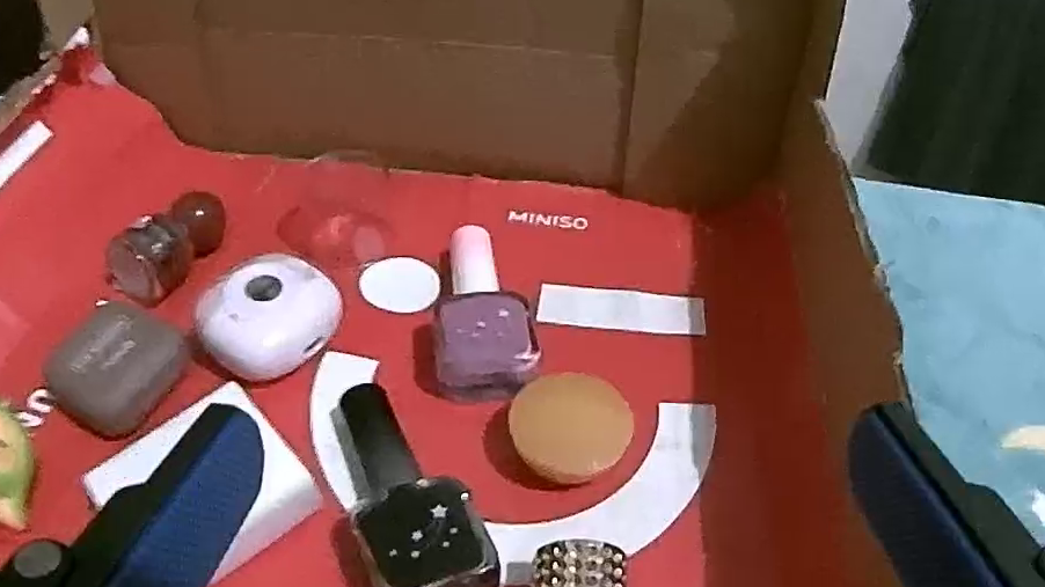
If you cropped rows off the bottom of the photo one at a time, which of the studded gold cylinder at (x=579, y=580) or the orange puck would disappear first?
the studded gold cylinder

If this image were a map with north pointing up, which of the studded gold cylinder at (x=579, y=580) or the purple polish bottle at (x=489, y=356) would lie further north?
the purple polish bottle

